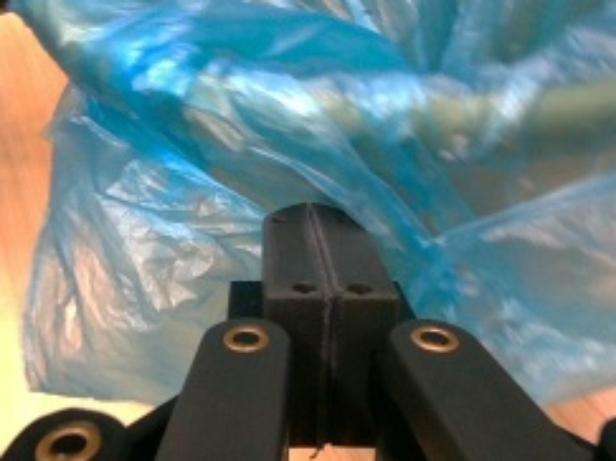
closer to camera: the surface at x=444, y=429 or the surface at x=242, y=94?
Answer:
The surface at x=444, y=429
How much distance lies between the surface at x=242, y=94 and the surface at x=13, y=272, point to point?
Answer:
27.2 centimeters
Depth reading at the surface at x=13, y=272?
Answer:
31.2 centimeters
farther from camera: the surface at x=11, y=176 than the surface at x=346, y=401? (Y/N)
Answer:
Y
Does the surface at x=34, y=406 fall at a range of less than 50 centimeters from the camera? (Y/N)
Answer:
Y
